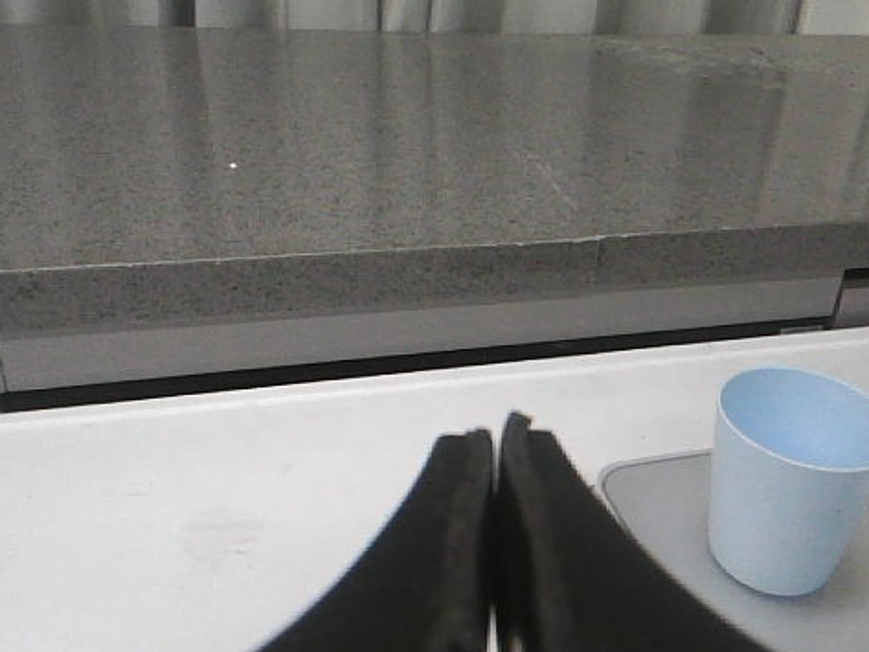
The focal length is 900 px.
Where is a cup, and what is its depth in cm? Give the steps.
Position in the image: (805, 447)
Edge pixels: (731, 575), (830, 378)
Size in pixels = √((830 − 731)² + (575 − 378)²) = 220 px
Real size ≈ 9.9 cm
Depth = focal length × real size ÷ size in pixels = 900 × 9.9 ÷ 220 = 40.5 cm
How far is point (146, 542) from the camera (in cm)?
45.5
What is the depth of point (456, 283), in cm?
57.8
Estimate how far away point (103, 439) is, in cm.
52.4
